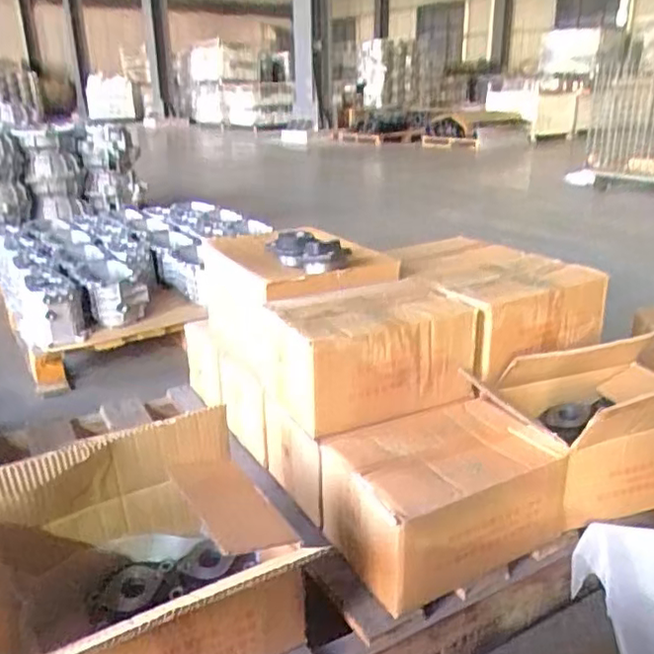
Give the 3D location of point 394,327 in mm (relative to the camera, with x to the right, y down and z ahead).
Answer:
(105, 1, 961)

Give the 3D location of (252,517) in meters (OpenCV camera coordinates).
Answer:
(-0.097, 0.246, 0.800)

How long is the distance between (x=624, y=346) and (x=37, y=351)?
1646mm

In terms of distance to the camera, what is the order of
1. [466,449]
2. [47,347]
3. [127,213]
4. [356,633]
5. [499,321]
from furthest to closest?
[127,213], [47,347], [499,321], [466,449], [356,633]

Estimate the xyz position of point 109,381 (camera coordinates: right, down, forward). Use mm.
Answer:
(-626, 158, 1776)

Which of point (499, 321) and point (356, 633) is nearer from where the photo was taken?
point (356, 633)

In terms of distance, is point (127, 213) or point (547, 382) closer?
point (547, 382)

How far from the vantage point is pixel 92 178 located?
2434mm

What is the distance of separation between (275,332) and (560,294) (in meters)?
0.520

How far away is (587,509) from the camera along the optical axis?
981 mm

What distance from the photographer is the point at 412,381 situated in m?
1.016

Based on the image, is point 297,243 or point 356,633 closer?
point 356,633

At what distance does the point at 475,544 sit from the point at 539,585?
0.179m

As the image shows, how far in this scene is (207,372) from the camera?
4.788 ft

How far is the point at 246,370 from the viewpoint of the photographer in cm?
137.4

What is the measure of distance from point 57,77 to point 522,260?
182.0cm

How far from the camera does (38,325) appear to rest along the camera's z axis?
2.000 meters

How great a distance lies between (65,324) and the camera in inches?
79.07

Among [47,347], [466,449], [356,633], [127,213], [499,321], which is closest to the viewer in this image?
[356,633]

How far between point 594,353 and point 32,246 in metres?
1.953

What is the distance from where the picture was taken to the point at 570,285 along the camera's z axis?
1.142 m

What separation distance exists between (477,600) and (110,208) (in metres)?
2.061

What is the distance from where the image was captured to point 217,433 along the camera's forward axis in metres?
0.872
